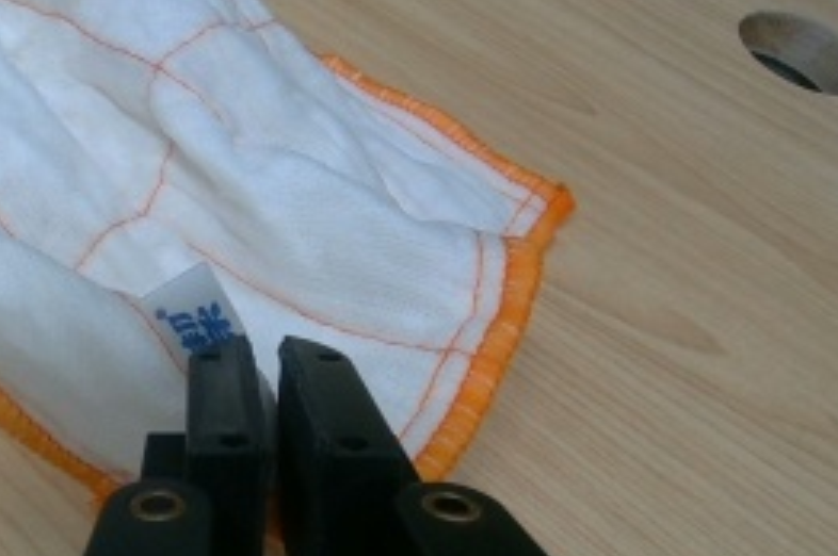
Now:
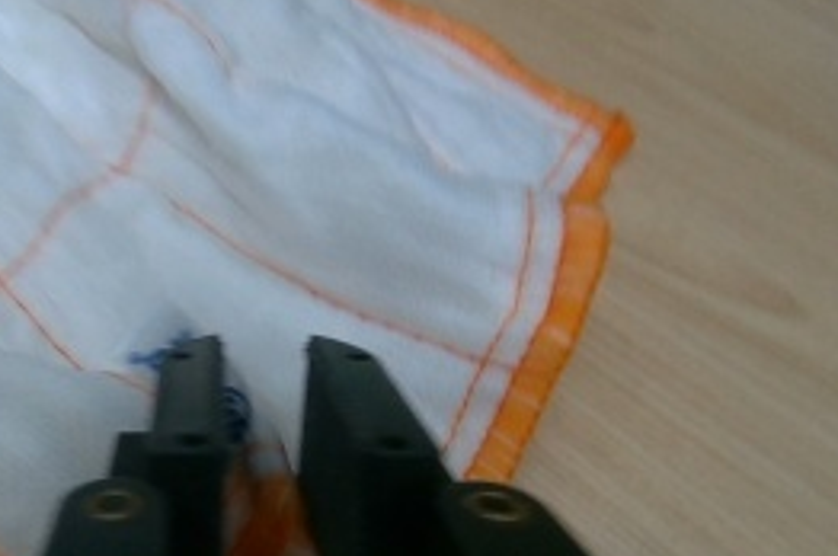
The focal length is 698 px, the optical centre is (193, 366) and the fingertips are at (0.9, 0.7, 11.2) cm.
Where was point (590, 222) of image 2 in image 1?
[526, 249]
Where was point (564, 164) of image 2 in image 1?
[514, 224]
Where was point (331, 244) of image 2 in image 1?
[319, 269]
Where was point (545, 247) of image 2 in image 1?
[493, 266]
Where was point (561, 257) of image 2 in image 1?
[506, 273]
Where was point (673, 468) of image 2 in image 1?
[612, 476]
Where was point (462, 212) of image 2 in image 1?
[427, 241]
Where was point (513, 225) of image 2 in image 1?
[467, 252]
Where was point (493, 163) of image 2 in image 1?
[453, 219]
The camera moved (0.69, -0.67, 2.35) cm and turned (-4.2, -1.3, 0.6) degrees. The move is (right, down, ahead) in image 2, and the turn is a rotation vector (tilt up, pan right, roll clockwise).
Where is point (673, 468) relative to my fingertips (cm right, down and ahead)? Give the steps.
In image 1: (612, 476)
Lens distortion: small
Corrected for the turn = (612, 476) rotated by (4.2, 1.3, -0.6) degrees = (631, 421)
Parallax in y = 421 - 468 = -47 px
Pixels from centre = 421 - 366 = 55 px
Depth = (focal length * move down - pixels from centre * move ahead) / parallax = (698 * (-0.67) - 55 * 2.35) / (-47) = (-467.66 - 129.25) / (-47) = -596.91 / (-47) = 12.7 cm
Right of the camera = (x - centre x) * depth / focal length = (673 - 193) * 12.7 / 698 = 8.7 cm
Down from the camera = (y - centre y) * depth / focal length = (468 - 366) * 12.7 / 698 = 1.9 cm
From the fingertips = (right, down, depth) - fingertips = (8.7, 1.9, 12.7) - (0.9, 0.7, 11.2) = (7.8, 1.2, 1.5) cm
Between the fingers? no
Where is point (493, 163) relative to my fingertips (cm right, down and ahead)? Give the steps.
In image 1: (453, 219)
Lens distortion: small, but there's too little parallax to triangulate reliably
Depth by eye ≈ 16.4 cm
Right of the camera = (x - centre x) * depth / focal length = (493 - 193) * 16.4 / 698 = 7.0 cm
Down from the camera = (y - centre y) * depth / focal length = (163 - 366) * 16.4 / 698 = -4.8 cm
From the fingertips = (right, down, depth) - fingertips = (7.0, -4.8, 16.4) - (0.9, 0.7, 11.2) = (6.1, -5.5, 5.2) cm
Between the fingers? no
